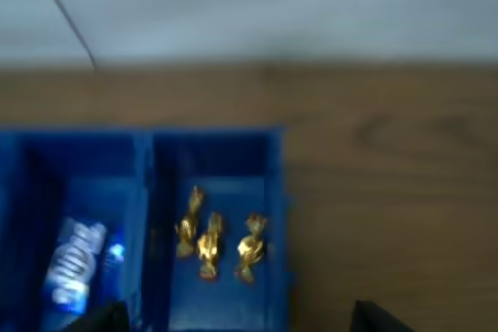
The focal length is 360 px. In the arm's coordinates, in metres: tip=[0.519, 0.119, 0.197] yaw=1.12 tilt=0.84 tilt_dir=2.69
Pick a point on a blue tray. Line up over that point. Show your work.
Blue tray: at (277, 266)
Spot straight below the gripper: (246, 315)
Gap right in the image ≈ 0.019 m
Gap up in the image ≈ 0.029 m
Image right, in the arm's axes = (cos(yaw), sin(yaw)) = (cos(1.12), sin(1.12)) = (0.436, 0.900)
Image up, in the arm's axes = (-sin(yaw), cos(yaw)) = (-0.900, 0.436)
Move = gap right * image right + gap up * image up = 0.019 * (0.436, 0.900) + 0.029 * (-0.900, 0.436) = (-0.018, 0.030) m
New position = tip + move = (0.519, 0.119) + (-0.018, 0.030) = (0.501, 0.149) m
Distance to move = sqrt((-0.018)^2 + 0.030^2) = 0.035 m
Lined up already (within 0.02 m)? 0.035 >= 0.02, so no
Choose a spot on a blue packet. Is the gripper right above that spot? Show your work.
Blue packet: at (77, 266)
Spot straight below the gripper: (246, 315)
Gap right in the image ≈ -0.137 m
Gap up in the image ≈ 0.034 m
Image right, in the arm's axes = (cos(yaw), sin(yaw)) = (cos(1.12), sin(1.12)) = (0.436, 0.900)
Image up, in the arm's axes = (-sin(yaw), cos(yaw)) = (-0.900, 0.436)
Move = gap right * image right + gap up * image up = -0.137 * (0.436, 0.900) + 0.034 * (-0.900, 0.436) = (-0.090, -0.108) m
New position = tip + move = (0.519, 0.119) + (-0.090, -0.108) = (0.429, 0.011) m
Distance to move = sqrt((-0.090)^2 + (-0.108)^2) = 0.141 m
Lined up (within 0.02 m)? 0.141 >= 0.02, so no
